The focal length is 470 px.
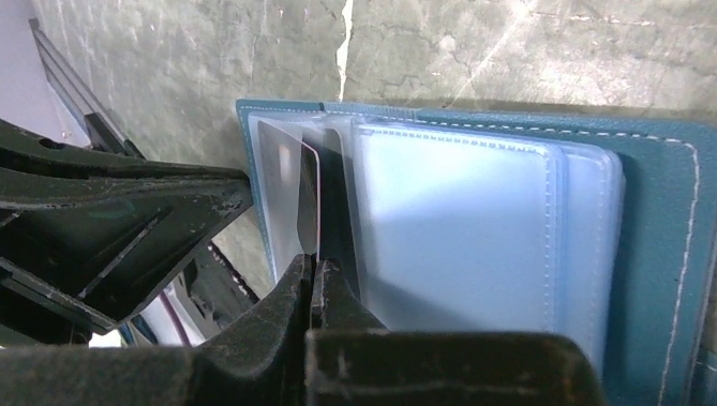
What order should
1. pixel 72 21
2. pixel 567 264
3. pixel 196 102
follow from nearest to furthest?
pixel 567 264, pixel 196 102, pixel 72 21

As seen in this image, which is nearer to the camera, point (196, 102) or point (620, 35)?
point (620, 35)

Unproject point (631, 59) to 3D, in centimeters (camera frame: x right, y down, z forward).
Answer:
(4.4, -2.3, 7.8)

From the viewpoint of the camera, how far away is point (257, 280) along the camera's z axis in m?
0.248

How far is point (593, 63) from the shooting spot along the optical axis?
0.083 metres

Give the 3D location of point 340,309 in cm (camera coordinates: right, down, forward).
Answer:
(-0.4, 2.2, 9.7)

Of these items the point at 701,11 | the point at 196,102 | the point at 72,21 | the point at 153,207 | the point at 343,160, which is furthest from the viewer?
the point at 72,21

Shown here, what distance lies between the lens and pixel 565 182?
8.9cm

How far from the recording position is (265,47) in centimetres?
16.0

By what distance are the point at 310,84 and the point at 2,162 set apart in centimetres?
11.9

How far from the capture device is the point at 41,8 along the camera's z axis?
45.1 cm

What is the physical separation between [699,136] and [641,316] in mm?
34

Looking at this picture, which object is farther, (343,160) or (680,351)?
(343,160)

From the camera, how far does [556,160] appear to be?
0.291 ft

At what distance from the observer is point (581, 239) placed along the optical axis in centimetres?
8.9

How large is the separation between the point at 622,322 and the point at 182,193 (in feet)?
0.506

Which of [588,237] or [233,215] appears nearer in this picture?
[588,237]

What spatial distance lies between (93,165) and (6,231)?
3.8cm

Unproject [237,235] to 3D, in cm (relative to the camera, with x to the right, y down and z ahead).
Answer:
(-6.5, 1.7, 24.7)

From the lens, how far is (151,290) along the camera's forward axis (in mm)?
192

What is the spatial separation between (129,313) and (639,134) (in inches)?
7.48

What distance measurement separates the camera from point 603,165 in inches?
3.25
